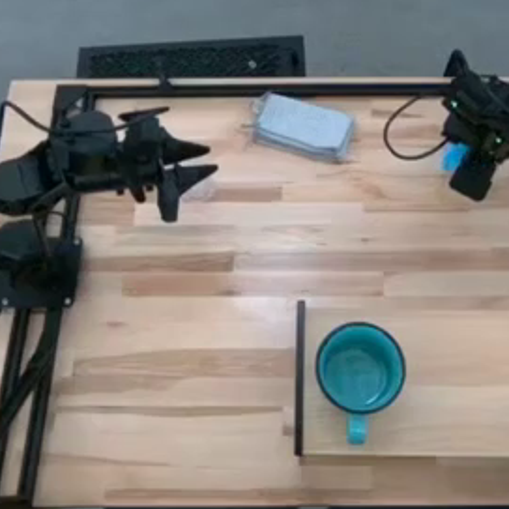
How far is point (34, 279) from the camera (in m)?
0.946
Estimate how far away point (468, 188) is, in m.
0.967
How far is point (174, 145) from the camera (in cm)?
89.0
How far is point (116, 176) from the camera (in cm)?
82.2
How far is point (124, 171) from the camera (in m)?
0.822
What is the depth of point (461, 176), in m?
0.971
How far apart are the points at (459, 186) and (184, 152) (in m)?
0.443
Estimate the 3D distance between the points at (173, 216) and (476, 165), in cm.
49.6
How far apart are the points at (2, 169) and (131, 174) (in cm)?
16.2
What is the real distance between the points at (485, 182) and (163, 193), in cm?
51.2
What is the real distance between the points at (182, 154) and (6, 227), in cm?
28.9
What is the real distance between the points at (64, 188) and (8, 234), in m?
0.202
